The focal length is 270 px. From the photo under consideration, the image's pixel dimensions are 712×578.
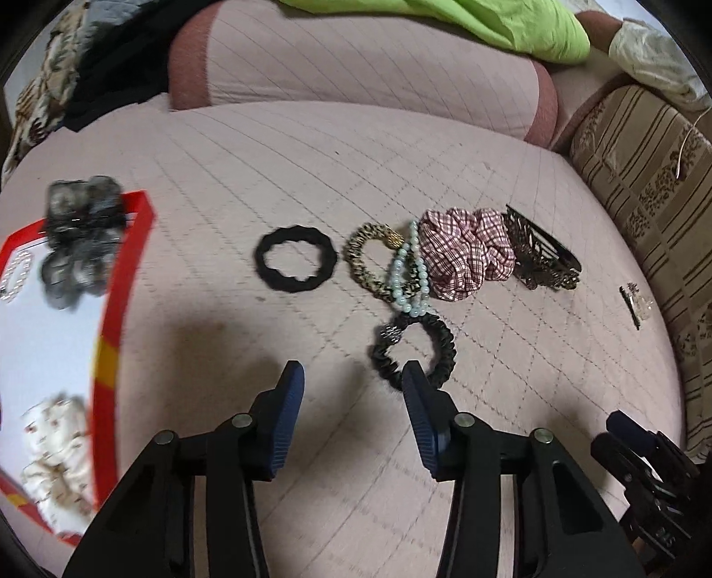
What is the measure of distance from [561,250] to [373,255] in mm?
179

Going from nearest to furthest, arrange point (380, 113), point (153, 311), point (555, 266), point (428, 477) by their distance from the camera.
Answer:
point (428, 477), point (153, 311), point (555, 266), point (380, 113)

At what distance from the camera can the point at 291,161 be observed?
9.43 inches

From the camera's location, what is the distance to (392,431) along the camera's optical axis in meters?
0.14

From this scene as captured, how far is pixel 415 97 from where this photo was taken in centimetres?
37.0

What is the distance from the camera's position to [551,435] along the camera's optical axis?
2.37 inches

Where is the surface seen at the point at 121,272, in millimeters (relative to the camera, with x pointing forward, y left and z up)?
(134, 156, 17)

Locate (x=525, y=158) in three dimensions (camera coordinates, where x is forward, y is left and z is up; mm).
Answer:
(360, -296, 239)

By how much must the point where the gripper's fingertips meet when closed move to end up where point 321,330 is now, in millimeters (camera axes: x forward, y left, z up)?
(33, 19, 15)

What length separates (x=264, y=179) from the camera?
221 mm

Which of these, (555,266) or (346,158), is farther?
(346,158)

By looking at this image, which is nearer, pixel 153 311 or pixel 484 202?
pixel 153 311

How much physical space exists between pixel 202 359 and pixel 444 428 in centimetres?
13.5

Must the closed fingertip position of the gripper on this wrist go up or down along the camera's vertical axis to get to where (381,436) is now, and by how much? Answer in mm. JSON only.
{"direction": "down", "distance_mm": 42}

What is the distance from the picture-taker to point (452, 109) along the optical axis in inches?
15.26

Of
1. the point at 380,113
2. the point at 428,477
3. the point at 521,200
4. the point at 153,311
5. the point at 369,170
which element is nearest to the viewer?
the point at 428,477

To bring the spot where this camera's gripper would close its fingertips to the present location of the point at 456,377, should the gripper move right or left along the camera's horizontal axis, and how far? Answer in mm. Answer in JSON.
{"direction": "right", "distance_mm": 66}

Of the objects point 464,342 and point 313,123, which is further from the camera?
point 313,123

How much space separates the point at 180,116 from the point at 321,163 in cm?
28.7

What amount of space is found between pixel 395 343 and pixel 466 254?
7.7 centimetres

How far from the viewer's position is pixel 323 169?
23.9 centimetres

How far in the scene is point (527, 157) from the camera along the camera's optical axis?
0.37 metres

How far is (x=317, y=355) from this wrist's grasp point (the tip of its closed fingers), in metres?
0.03

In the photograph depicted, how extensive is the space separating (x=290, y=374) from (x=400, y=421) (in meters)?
0.07

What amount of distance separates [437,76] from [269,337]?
0.48 metres

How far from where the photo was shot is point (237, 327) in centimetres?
15.5

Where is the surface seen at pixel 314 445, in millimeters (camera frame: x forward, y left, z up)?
(129, 21, -79)
